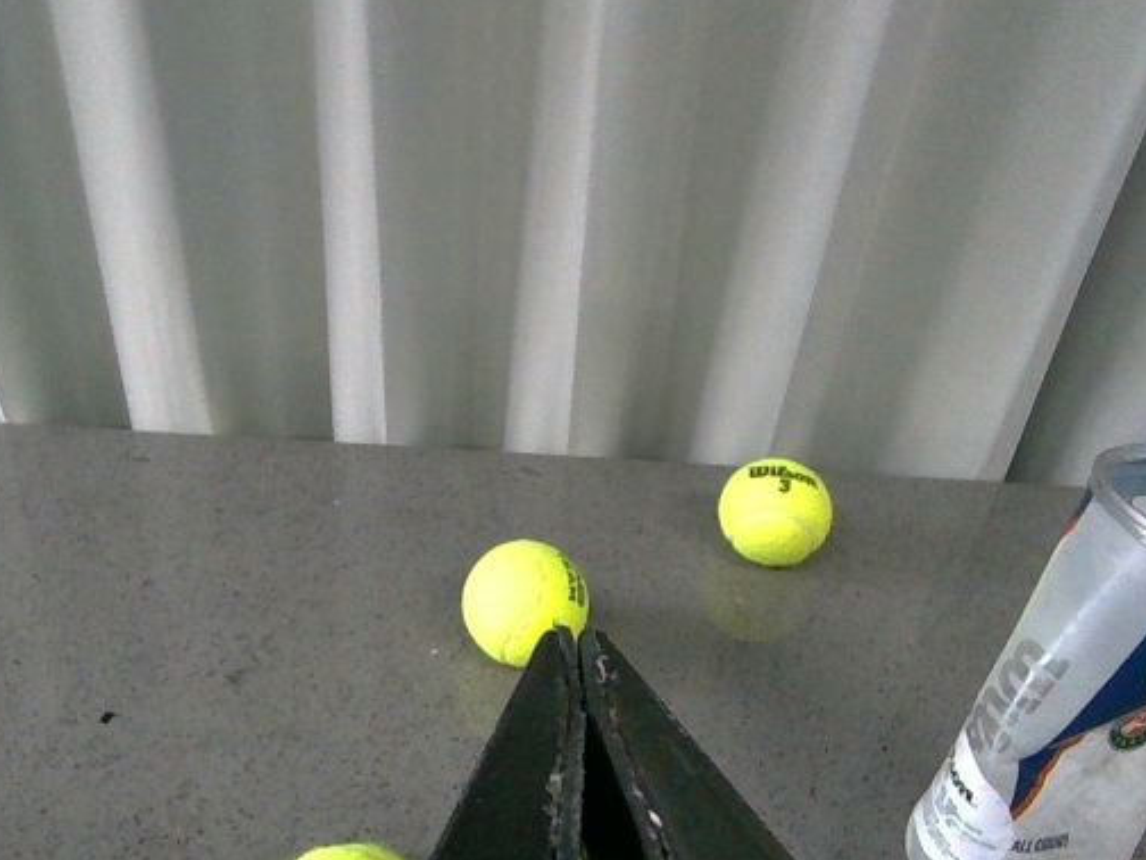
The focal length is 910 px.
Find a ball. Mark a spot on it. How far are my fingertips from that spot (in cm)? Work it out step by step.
Where the fingertips would meet: pixel (556, 666), depth ≈ 10.2 cm
Ball: pixel (774, 497), depth ≈ 55.7 cm
Forward = object depth − fingertip depth = 55.7 − 10.2 = 45.5 cm
Right of the fingertips ≈ 17.4 cm
Down from the fingertips ≈ -0.8 cm
Distance = √(forward² + right² + down²) = √(45.5² + 17.4² + (-0.8)²) = 48.7 cm
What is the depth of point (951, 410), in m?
0.677
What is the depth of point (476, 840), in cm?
6.7
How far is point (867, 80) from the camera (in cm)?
54.0
